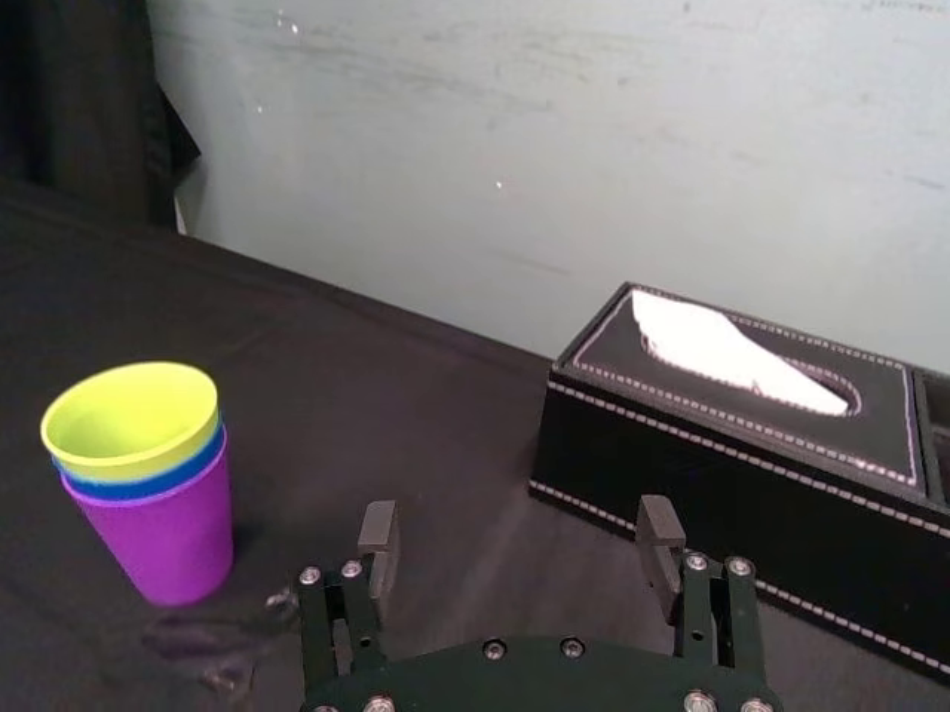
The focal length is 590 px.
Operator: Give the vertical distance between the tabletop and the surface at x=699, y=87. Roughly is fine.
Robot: 19 centimetres
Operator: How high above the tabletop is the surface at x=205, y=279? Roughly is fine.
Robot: 0 centimetres
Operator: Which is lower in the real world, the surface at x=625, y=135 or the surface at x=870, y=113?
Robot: the surface at x=625, y=135
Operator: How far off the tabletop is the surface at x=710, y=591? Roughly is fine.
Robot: 15 centimetres
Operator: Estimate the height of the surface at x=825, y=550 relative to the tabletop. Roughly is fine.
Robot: 5 centimetres
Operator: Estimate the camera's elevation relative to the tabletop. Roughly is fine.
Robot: 26 centimetres
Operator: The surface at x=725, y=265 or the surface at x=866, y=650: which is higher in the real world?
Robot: the surface at x=725, y=265
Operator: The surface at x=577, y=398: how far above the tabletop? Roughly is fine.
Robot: 8 centimetres
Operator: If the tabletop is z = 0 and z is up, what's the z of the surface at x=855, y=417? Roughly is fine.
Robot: 10 centimetres
